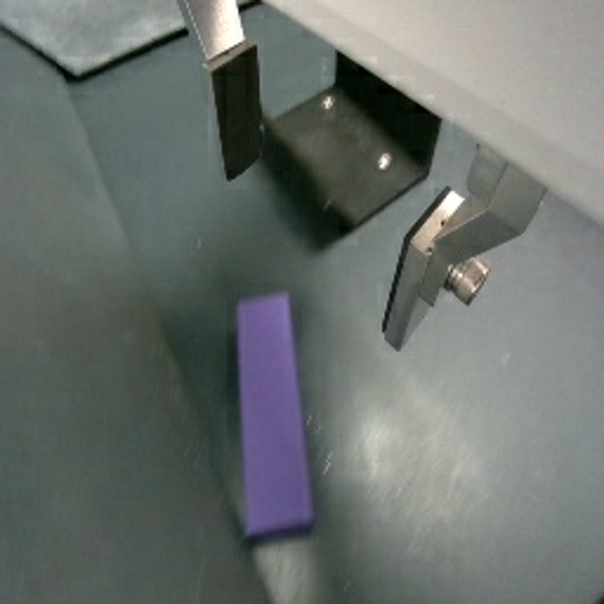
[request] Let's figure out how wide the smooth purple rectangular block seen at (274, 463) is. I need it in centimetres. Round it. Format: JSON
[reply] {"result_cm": 3}
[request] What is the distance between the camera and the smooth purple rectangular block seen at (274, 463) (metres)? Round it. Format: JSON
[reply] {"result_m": 0.18}
